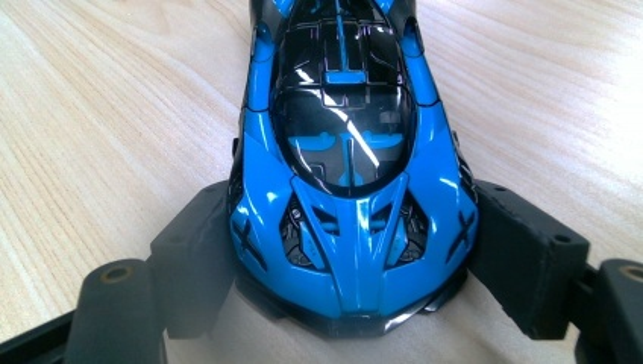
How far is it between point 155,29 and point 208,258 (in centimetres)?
14.2

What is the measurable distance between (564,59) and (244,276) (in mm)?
163

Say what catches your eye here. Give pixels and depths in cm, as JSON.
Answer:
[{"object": "blue toy car", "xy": [345, 175], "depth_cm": 8.0}]

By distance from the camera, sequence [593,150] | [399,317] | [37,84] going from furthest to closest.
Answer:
[37,84] → [593,150] → [399,317]

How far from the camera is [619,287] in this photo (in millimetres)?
53

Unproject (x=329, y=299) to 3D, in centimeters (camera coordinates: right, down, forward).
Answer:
(0.2, 2.5, 7.0)

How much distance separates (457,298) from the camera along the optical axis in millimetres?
96

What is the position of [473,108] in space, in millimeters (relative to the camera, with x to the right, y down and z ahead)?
(62, -29, 132)

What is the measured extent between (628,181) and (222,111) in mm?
152

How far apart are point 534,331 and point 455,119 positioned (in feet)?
0.280

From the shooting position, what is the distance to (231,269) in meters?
0.083

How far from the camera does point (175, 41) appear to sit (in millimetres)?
156

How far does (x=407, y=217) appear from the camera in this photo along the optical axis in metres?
0.076

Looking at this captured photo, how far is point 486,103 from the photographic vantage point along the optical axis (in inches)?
5.26

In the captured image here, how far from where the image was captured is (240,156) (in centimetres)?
8.3

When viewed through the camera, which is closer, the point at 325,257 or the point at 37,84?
the point at 325,257

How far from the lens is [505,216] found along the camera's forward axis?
71 mm

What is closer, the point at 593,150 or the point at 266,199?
the point at 266,199
